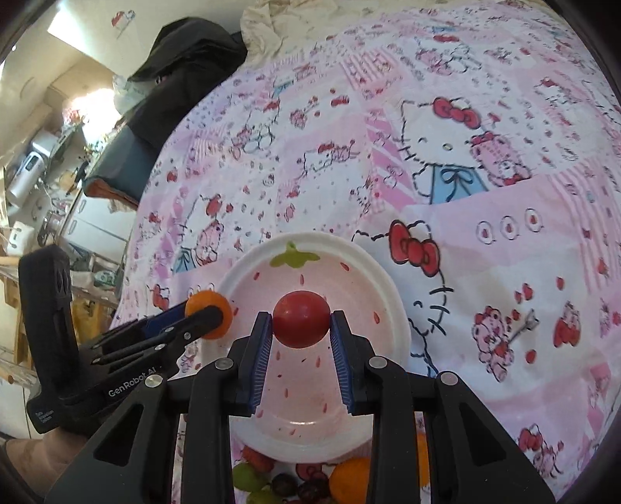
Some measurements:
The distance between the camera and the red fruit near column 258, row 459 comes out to fifteen centimetres.
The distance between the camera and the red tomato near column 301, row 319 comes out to eleven centimetres.
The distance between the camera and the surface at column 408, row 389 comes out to six centimetres.
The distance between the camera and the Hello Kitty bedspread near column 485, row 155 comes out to fourteen centimetres.
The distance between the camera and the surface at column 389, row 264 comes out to seventeen centimetres.
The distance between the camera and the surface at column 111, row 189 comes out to thirty-nine centimetres.
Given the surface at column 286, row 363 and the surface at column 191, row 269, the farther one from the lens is the surface at column 191, row 269.
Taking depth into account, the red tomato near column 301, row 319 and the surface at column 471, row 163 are eighteen centimetres apart.
